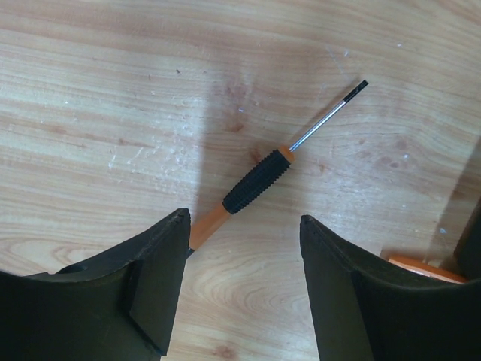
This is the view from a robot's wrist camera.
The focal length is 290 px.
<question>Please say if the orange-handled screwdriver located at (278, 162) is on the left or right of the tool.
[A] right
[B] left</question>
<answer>A</answer>
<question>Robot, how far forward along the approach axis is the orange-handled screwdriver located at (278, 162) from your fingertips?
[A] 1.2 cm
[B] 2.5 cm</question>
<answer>B</answer>
